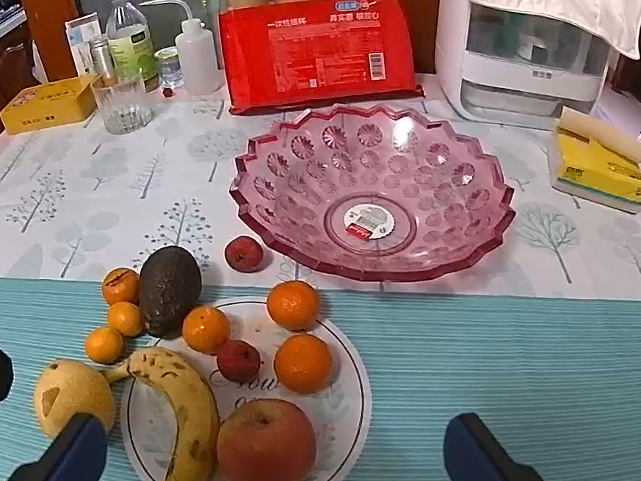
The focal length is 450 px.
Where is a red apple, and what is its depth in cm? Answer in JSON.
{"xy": [266, 450], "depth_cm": 27.4}
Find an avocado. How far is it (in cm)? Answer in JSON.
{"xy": [169, 277], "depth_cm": 37.7}
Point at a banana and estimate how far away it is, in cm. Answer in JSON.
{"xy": [164, 370], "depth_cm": 34.3}
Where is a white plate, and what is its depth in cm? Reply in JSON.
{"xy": [340, 410], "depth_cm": 34.3}
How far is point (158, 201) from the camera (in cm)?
52.2
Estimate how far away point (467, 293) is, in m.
0.403
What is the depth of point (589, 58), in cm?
46.9
